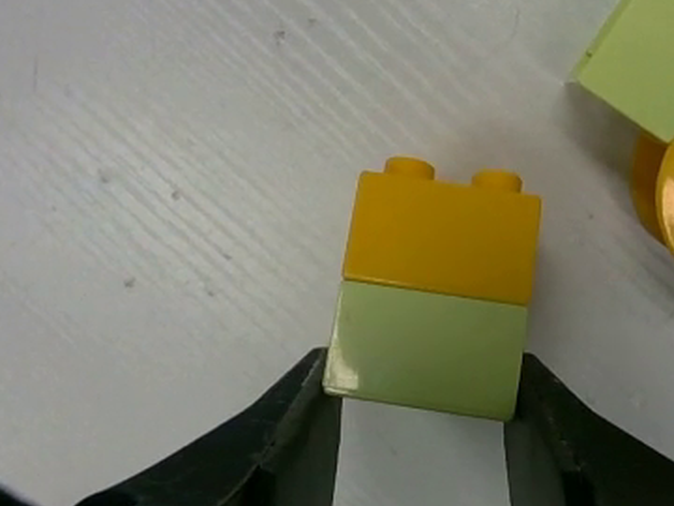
Prompt: Looking at the picture, what's the actual width of the little yellow-green plastic lego brick @ [412, 349], in cm?
Response: approximately 1.8 cm

Prompt: Need to know how long the little yellow-green plastic lego brick @ [412, 349] is before moving on. Give it in cm.
Response: approximately 3.1 cm

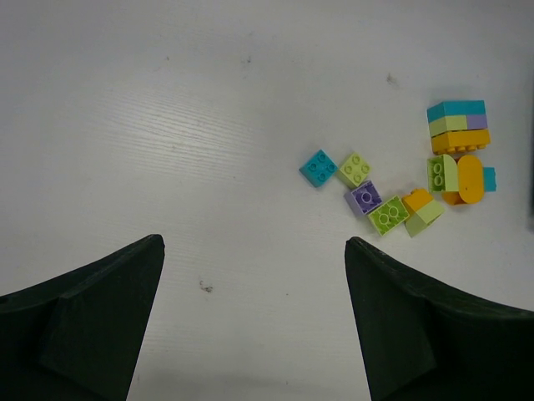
Prompt: Looking at the picture, what's the actual width of the purple square brick @ [364, 200], in cm?
Response: approximately 3.7 cm

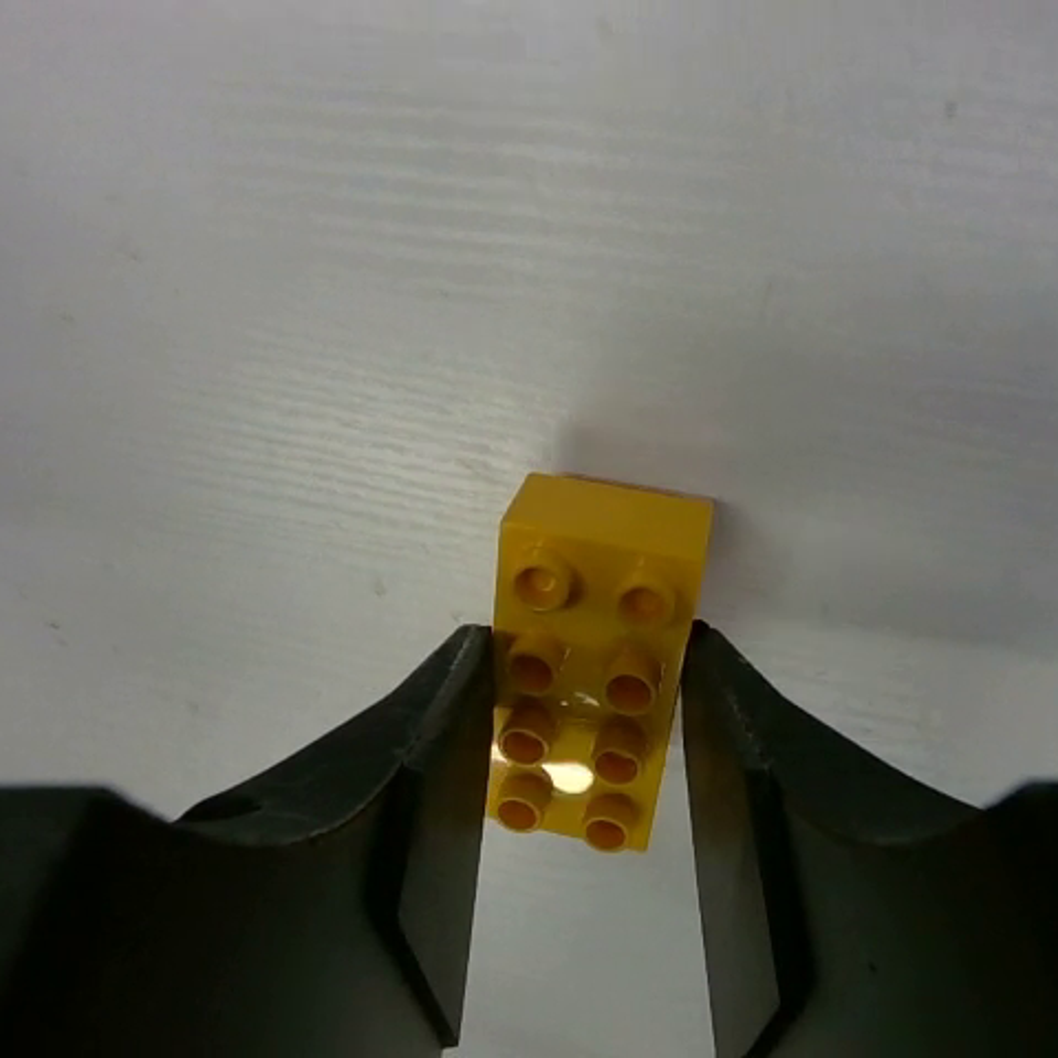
Prompt: Looking at the picture, what's the actual width of the orange lego, in cm?
Response: approximately 2.9 cm

